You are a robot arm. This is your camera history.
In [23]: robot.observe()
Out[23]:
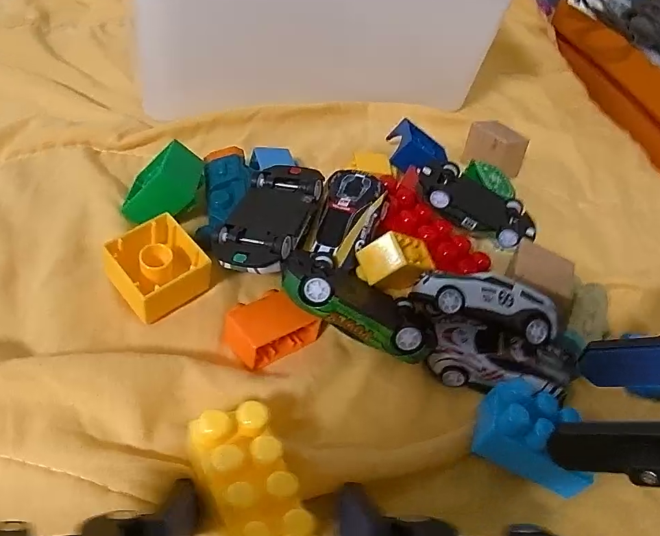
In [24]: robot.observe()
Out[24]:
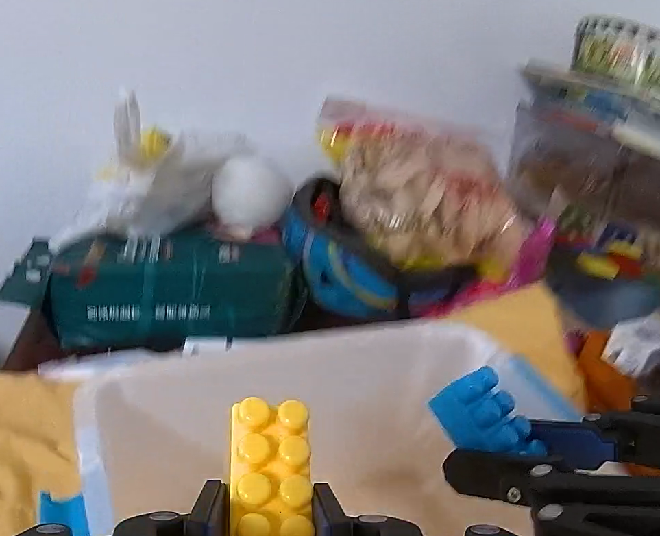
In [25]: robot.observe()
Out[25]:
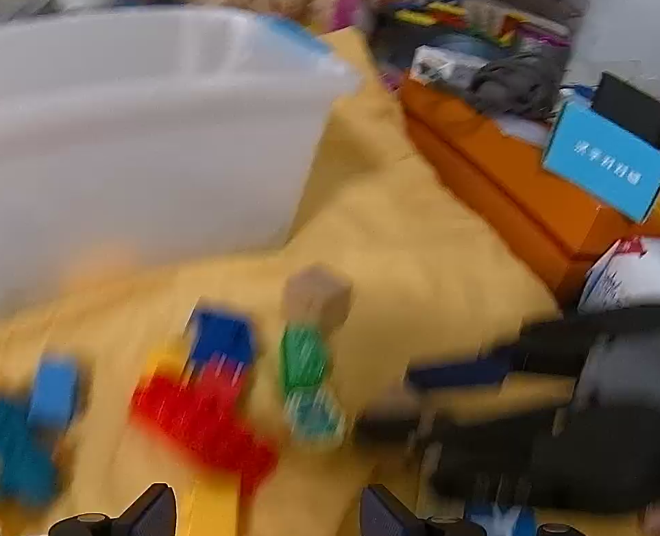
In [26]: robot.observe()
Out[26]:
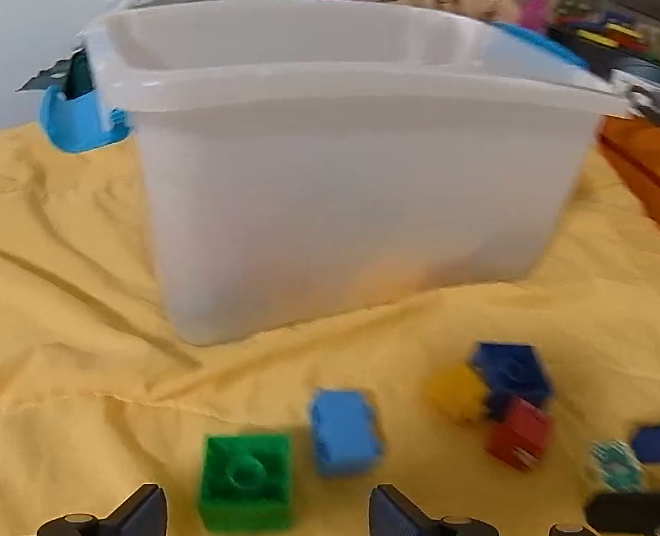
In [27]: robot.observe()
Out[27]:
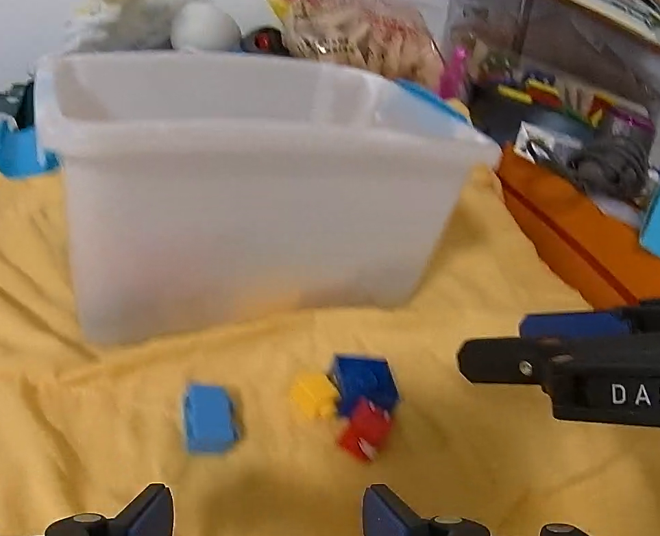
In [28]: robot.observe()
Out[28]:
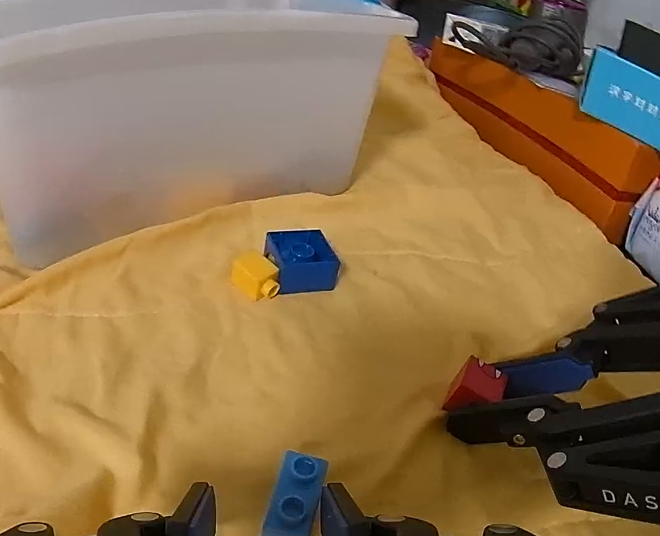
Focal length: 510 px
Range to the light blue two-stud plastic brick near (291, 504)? approx. 140 mm
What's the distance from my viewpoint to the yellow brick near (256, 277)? approx. 238 mm
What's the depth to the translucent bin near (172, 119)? approx. 245 mm
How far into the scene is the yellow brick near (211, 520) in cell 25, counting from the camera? approx. 172 mm
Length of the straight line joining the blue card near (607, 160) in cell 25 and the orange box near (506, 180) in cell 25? approx. 103 mm
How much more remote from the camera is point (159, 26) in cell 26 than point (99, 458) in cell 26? approx. 102 mm
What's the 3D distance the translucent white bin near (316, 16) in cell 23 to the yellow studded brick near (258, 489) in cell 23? approx. 244 mm
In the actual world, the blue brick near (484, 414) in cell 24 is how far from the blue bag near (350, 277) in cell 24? approx. 367 mm
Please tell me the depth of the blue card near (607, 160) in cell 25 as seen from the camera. approx. 344 mm
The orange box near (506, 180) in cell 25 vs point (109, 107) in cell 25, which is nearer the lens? point (109, 107) in cell 25
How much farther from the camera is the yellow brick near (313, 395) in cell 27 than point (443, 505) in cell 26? 72 mm
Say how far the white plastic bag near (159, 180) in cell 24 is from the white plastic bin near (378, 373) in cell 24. approx. 303 mm
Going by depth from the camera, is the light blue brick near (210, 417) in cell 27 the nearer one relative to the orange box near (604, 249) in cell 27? yes
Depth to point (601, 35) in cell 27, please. approx. 574 mm
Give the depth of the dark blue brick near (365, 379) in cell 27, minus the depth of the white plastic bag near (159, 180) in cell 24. -230 mm
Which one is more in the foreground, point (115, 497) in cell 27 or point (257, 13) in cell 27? point (115, 497) in cell 27
